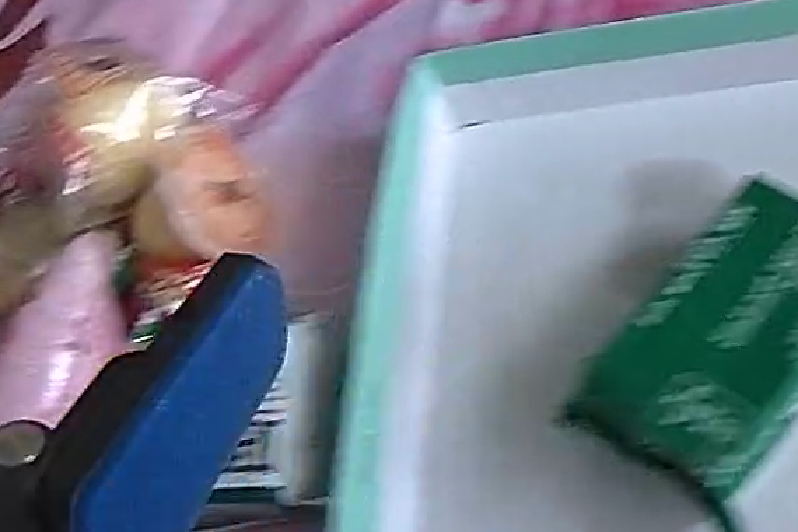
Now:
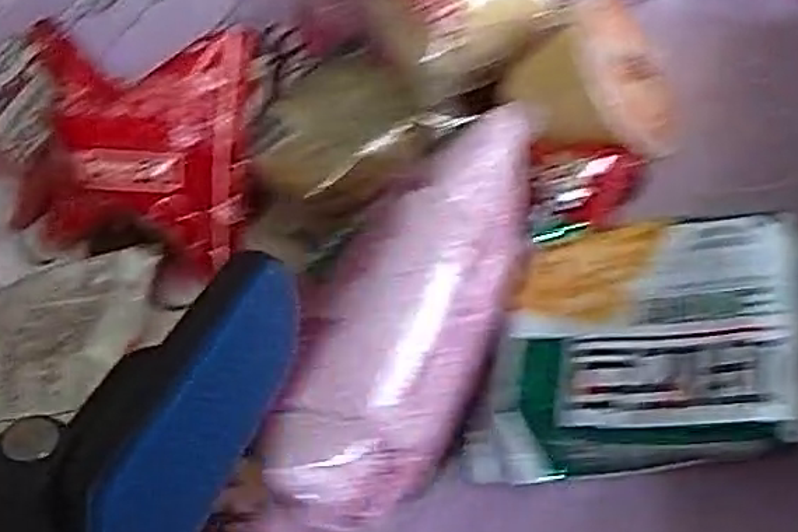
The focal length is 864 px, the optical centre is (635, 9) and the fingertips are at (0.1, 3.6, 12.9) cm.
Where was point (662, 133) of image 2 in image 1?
[253, 247]
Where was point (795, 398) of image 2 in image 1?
[290, 468]
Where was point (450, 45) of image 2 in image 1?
[80, 184]
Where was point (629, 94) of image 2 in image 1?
[214, 217]
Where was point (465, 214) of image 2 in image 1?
[63, 322]
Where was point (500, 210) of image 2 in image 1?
[91, 318]
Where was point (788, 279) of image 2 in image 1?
[297, 370]
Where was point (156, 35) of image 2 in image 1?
out of view
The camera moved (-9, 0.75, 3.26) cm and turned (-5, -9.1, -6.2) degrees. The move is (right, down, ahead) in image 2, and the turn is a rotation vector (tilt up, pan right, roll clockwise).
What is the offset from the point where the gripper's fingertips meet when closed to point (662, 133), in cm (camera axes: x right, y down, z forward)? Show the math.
Match in image 1: (253, 247)
Lens distortion: too large to triangulate
Depth ≈ 22.8 cm
Right of the camera = (x - centre x) * depth / focal length = (662 - 635) * 22.8 / 864 = 0.7 cm
Down from the camera = (y - centre y) * depth / focal length = (133 - 9) * 22.8 / 864 = 3.3 cm
From the fingertips = (right, down, depth) - fingertips = (0.7, 3.3, 22.8) - (0.1, 3.6, 12.9) = (0.6, -0.3, 9.9) cm
If I closed now, would that point be between the fingertips? no
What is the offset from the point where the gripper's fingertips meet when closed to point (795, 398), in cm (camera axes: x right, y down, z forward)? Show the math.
Match in image 1: (290, 468)
Lens distortion: too large to triangulate
Depth ≈ 14.9 cm
Right of the camera ≈ 3.0 cm
Down from the camera ≈ 7.3 cm
From the fingertips = (right, down, depth) - fingertips = (3.0, 7.3, 14.9) - (0.1, 3.6, 12.9) = (2.9, 3.7, 2.0) cm
If I closed now, would that point be between the fingertips? no
